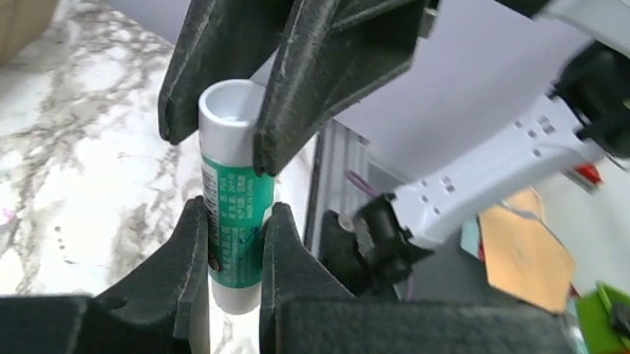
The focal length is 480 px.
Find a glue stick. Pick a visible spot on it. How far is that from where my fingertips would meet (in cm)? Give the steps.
Where the fingertips would meet: pixel (244, 213), depth ~ 14.9 cm
Glue stick: pixel (234, 184), depth ~ 11.7 cm
Ahead = object depth - fingertip depth = 11.7 - 14.9 = -3.2 cm
Right of the fingertips ~ -0.1 cm
Down from the fingertips ~ -1.1 cm
Total distance = sqrt(ahead**2 + right**2 + down**2) = sqrt((-3.2)**2 + (-0.1)**2 + (-1.1)**2) = 3.4 cm
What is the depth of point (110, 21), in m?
0.70
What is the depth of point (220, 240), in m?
0.13
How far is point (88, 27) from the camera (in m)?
0.67
